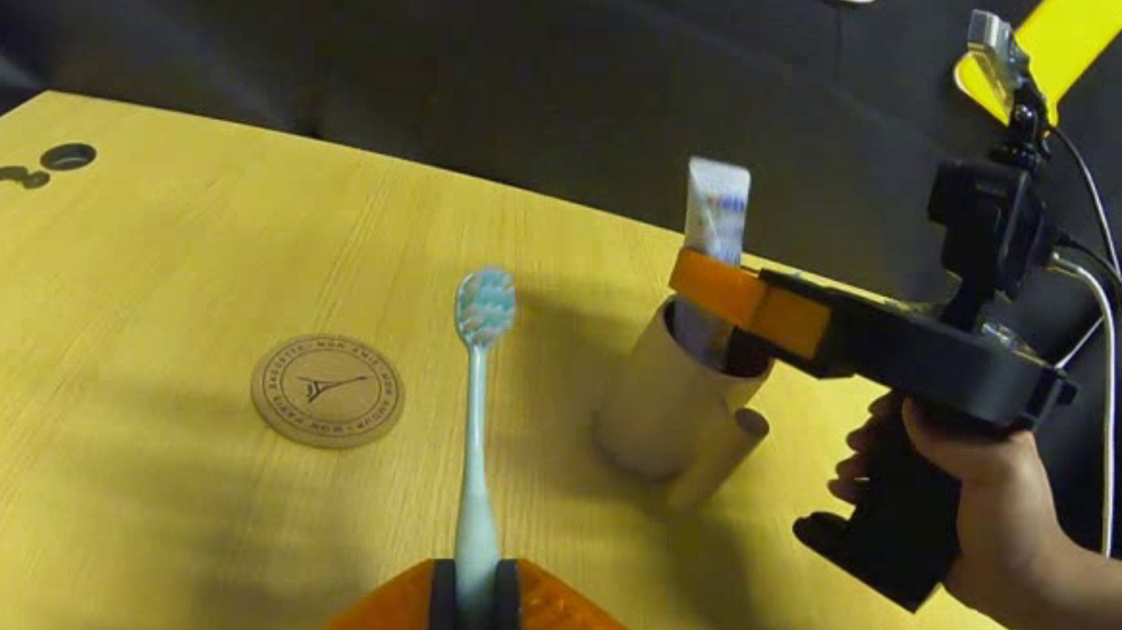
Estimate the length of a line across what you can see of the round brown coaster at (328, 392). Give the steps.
Real size ≈ 8.8 cm
Opposite edges: (253, 392), (401, 392)
Size in pixels = 401 − 253 = 148 px
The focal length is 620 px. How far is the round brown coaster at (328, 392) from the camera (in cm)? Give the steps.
Distance from the camera = focal length × real size ÷ size in pixels = 620 × 8.8 ÷ 148 = 36.9 cm
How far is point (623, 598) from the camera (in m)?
0.274
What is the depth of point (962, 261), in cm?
21.2
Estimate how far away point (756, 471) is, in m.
0.374
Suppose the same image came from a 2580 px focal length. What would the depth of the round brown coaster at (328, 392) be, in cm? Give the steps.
Distance from the camera = focal length × real size ÷ size in pixels = 2580 × 8.8 ÷ 148 = 153.4 cm
